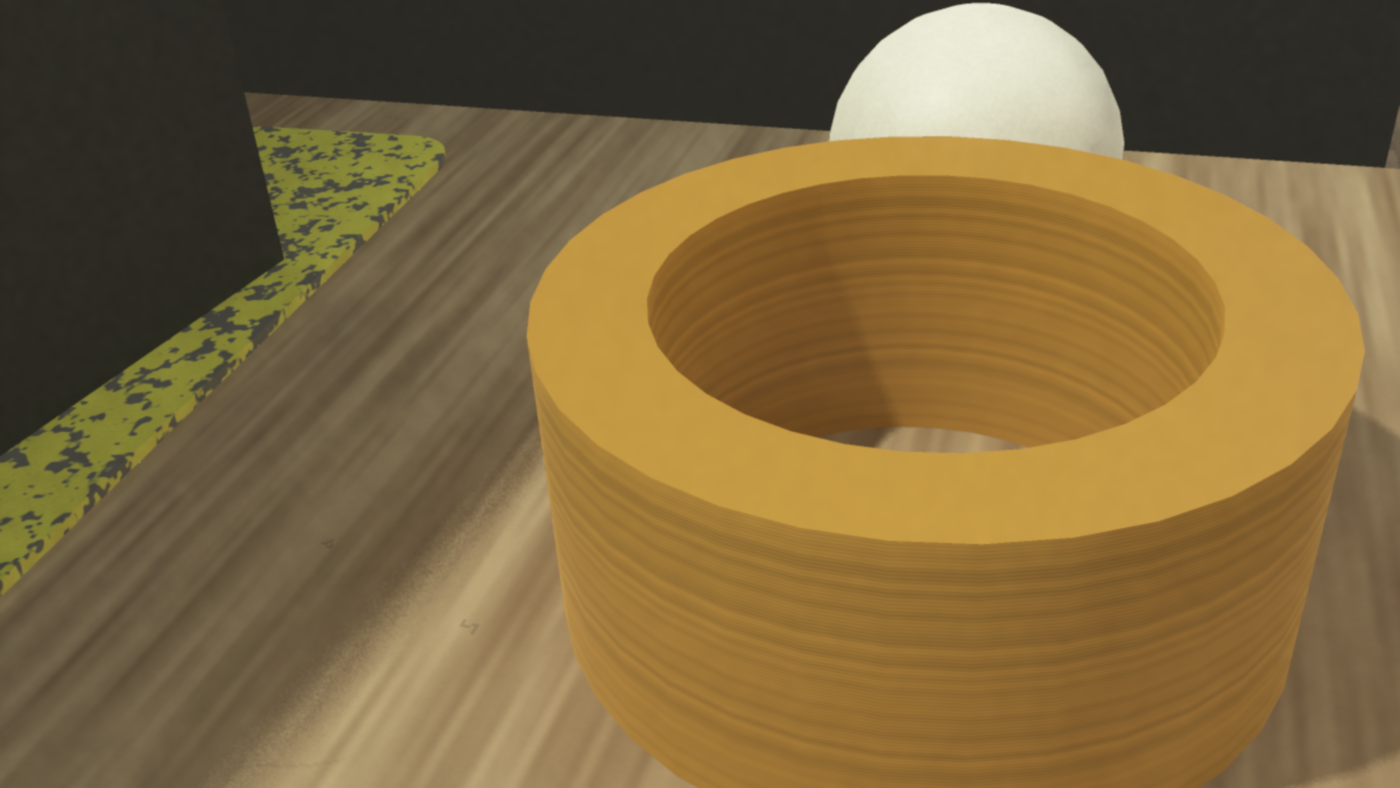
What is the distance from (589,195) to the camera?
0.33 meters

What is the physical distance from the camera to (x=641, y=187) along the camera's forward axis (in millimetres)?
336

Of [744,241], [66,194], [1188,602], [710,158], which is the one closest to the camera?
[1188,602]

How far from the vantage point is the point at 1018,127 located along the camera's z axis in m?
0.24

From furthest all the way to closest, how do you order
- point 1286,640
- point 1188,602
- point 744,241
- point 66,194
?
1. point 66,194
2. point 744,241
3. point 1286,640
4. point 1188,602

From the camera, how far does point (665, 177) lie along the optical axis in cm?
34.0

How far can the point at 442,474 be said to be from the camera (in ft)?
0.78

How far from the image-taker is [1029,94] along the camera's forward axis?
245 mm

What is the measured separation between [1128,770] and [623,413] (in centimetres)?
7.3

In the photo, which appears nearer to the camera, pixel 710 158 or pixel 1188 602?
pixel 1188 602

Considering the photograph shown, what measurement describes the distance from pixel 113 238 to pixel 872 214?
5.69 inches

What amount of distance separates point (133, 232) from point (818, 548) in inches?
6.99

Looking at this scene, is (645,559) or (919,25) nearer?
(645,559)

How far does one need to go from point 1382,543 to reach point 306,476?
0.18 m

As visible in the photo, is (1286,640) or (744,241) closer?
(1286,640)

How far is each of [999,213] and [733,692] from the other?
0.09 meters

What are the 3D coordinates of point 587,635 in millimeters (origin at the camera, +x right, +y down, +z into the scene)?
(-15, 33, 186)

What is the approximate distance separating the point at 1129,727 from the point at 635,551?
60 mm

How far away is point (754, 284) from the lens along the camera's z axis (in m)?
0.22

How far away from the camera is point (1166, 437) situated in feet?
0.51

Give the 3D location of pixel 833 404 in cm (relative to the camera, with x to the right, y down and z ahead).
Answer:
(2.3, 0.2, 23.9)

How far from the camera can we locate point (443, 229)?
322mm

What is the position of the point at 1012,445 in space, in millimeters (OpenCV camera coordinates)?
(54, 9, 237)
